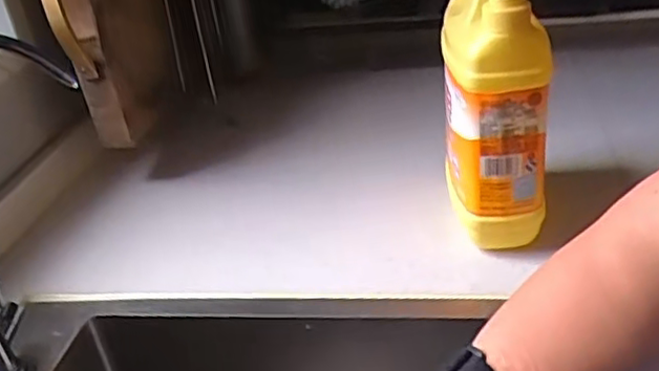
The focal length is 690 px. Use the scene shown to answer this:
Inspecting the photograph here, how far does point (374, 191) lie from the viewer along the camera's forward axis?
991 mm

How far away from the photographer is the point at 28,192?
2.748ft

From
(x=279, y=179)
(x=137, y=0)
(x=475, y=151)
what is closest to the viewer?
(x=475, y=151)

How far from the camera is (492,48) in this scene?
503 mm

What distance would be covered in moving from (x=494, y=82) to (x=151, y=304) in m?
0.33

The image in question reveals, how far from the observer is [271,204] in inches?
36.94

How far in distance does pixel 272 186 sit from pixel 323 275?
0.562 feet

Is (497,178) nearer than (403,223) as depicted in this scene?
Yes

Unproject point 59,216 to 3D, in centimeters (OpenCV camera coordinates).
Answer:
(-33.8, 3.9, 86.8)

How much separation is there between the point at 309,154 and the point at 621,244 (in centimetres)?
65.1

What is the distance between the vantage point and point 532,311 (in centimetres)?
30.6

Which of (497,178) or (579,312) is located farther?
(497,178)

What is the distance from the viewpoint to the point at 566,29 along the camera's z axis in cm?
105.3

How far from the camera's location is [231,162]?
0.89 meters

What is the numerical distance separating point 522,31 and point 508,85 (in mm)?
39

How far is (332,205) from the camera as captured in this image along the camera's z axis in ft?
3.20

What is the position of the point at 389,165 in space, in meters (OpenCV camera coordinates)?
(0.086, -0.029, 0.991)

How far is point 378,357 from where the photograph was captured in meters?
0.70

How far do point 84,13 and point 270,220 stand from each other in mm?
375

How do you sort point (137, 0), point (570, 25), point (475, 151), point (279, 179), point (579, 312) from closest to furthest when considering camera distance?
point (579, 312)
point (475, 151)
point (137, 0)
point (279, 179)
point (570, 25)

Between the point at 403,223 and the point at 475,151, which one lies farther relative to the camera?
the point at 403,223

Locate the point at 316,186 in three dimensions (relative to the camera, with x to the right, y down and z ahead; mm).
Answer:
(-18, 1, 948)
